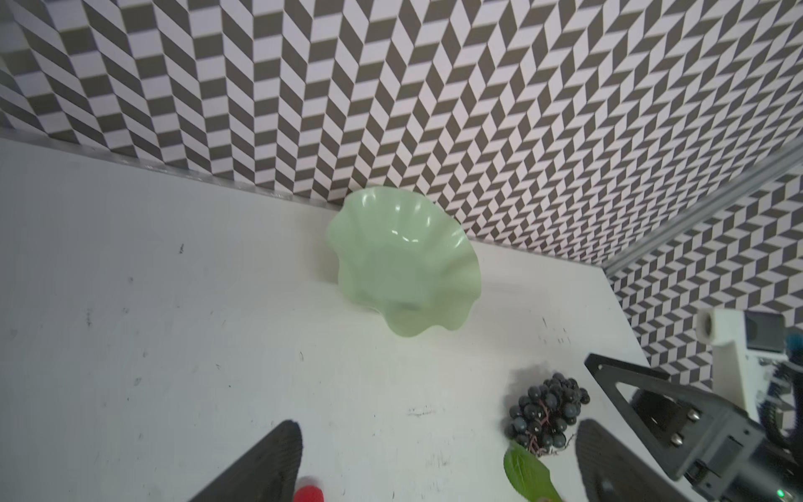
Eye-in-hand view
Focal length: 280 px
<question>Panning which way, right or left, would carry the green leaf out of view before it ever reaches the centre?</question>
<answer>left</answer>
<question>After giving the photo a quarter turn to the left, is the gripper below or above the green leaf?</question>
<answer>below</answer>
